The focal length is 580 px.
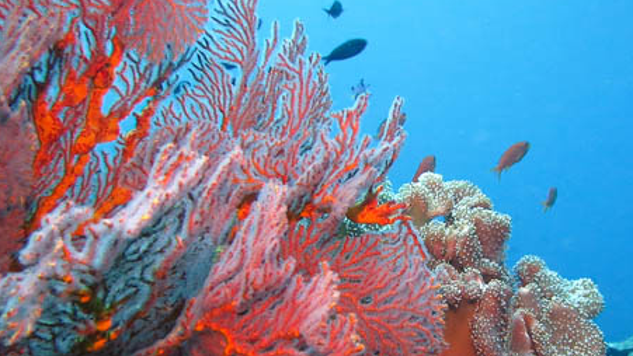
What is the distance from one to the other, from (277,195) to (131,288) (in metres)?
0.50

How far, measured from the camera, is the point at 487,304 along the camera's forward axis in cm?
332

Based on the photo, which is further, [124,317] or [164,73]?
[164,73]

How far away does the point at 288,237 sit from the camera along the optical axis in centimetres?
241

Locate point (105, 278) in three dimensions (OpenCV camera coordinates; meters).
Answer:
(-0.59, 0.28, 1.84)

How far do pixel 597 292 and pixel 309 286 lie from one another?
2.55 meters

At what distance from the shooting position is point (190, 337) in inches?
76.9

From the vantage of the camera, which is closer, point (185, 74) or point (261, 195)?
point (261, 195)

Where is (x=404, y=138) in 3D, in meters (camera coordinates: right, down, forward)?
(0.42, -0.19, 2.60)

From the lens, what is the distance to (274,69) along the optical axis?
309 cm

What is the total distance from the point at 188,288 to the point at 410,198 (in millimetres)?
2249

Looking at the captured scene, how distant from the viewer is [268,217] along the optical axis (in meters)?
1.89

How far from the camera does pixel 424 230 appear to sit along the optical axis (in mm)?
3801

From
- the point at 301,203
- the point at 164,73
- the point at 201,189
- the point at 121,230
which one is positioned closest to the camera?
the point at 121,230

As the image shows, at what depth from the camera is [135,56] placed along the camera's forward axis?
270 cm

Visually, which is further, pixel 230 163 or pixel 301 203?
pixel 301 203

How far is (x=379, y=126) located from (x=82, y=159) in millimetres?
1280

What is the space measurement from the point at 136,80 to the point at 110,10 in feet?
1.10

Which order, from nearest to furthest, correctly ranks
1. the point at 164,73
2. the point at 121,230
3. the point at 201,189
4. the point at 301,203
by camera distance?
1. the point at 121,230
2. the point at 201,189
3. the point at 301,203
4. the point at 164,73

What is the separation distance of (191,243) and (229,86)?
52.7 inches

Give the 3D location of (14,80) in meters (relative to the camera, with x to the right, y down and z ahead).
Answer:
(-1.00, -0.35, 2.11)

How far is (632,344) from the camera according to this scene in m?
12.6

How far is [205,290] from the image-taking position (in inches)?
72.7
